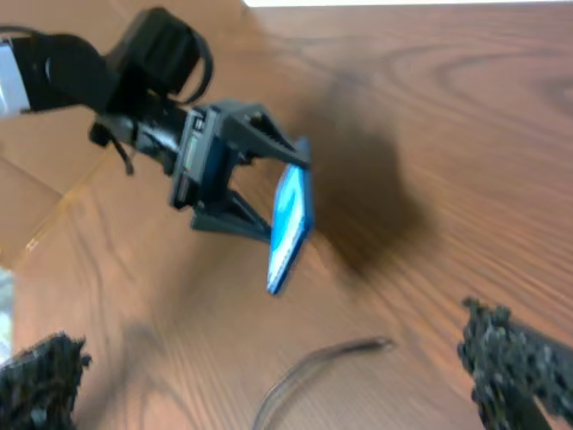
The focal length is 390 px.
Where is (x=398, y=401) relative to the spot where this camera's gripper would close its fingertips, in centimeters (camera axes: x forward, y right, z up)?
(17.9, 8.4, -9.5)

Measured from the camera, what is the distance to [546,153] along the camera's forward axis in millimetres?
313

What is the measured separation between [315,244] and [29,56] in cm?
28.8

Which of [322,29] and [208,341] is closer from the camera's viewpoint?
[208,341]

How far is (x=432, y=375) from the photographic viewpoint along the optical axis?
271mm

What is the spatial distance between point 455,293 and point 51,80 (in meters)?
0.342

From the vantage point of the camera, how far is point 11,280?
84.2cm

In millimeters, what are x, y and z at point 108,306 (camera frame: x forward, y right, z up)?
(526, -252, -129)

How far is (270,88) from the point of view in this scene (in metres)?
0.602

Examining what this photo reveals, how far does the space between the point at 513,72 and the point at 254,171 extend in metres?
0.296

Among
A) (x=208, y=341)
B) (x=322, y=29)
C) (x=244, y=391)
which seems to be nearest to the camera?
(x=244, y=391)

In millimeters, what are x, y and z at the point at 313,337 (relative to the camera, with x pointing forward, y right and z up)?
(335, 22, -105)

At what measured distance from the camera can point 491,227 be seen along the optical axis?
0.305m

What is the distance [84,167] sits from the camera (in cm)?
82.6

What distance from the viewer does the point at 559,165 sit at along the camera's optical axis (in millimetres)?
303

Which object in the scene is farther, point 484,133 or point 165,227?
point 165,227

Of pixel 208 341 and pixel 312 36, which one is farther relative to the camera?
pixel 312 36

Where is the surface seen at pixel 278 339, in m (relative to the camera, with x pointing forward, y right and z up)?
(0.351, -0.008, -0.113)

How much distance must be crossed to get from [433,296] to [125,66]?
312 millimetres

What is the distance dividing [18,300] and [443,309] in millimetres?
758

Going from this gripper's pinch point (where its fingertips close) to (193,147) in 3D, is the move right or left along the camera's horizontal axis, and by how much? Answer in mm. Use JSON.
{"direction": "left", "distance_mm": 69}

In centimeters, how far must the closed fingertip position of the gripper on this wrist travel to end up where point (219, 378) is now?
29.9

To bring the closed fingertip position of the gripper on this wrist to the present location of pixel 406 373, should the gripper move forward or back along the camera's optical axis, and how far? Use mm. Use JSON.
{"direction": "forward", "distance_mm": 186}

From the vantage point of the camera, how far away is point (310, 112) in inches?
20.02

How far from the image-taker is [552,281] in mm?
265

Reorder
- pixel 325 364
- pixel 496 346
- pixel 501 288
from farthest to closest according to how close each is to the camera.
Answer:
1. pixel 325 364
2. pixel 501 288
3. pixel 496 346

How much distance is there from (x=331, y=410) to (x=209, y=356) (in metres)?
0.142
